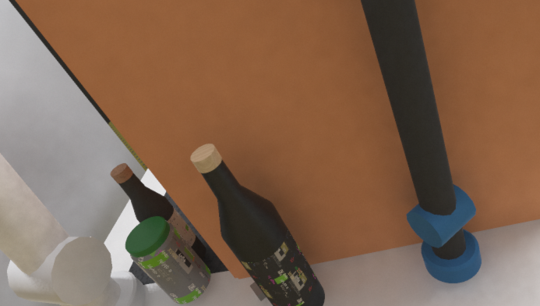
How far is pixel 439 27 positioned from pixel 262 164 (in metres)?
0.26

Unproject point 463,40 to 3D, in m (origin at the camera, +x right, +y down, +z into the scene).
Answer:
(0.197, -0.115, 0.419)

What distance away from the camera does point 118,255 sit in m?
0.91

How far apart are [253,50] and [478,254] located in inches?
15.15

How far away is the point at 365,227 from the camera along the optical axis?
1.975 feet

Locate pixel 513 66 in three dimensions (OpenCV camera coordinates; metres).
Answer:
(0.257, -0.091, 0.430)

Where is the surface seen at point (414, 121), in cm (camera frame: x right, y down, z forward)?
(14.4, -3.1, 40.9)

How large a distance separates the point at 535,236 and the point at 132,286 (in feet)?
2.14

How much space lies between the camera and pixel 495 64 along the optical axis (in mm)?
431

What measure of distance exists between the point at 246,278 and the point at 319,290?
6.14 inches

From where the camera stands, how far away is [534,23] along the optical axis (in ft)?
1.31

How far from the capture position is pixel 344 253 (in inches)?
25.27

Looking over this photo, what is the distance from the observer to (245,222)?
0.49 m

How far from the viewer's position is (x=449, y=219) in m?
0.48

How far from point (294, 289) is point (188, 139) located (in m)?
0.24

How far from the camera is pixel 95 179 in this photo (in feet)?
3.47

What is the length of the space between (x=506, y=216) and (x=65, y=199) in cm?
89.0

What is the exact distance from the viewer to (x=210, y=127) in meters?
0.52
